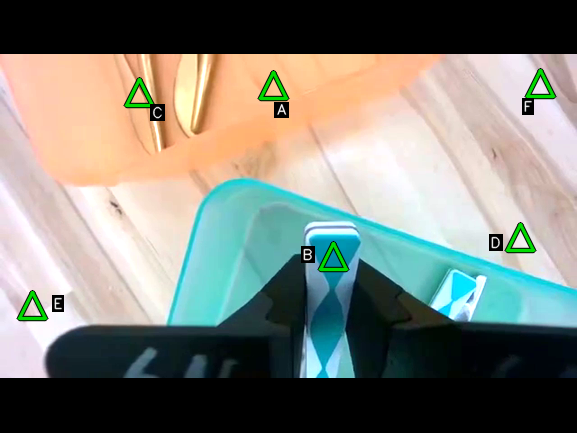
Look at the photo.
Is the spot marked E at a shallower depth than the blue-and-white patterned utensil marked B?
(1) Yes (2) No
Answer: 2
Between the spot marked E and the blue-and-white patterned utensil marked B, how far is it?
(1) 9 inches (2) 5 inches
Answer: 1
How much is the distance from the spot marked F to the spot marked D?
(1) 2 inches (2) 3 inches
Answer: 2
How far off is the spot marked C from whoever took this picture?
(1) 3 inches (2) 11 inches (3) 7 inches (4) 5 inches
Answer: 3
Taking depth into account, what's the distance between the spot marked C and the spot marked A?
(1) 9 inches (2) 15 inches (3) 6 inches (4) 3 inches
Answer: 4
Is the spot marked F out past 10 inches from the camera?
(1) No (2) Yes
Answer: 1
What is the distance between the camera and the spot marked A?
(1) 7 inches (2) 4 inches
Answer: 1
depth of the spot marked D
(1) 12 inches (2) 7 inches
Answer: 2
